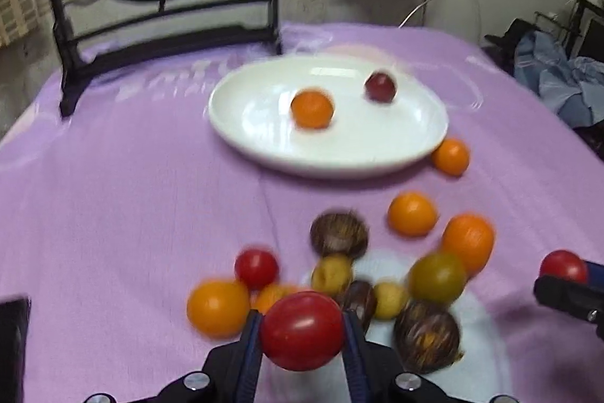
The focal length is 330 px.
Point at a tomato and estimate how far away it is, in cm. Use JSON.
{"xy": [301, 339], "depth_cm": 10.3}
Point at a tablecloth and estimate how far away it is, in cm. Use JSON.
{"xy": [119, 208], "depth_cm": 26.0}
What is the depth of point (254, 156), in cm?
27.0
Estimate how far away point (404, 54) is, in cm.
47.2
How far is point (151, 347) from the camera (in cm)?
18.8
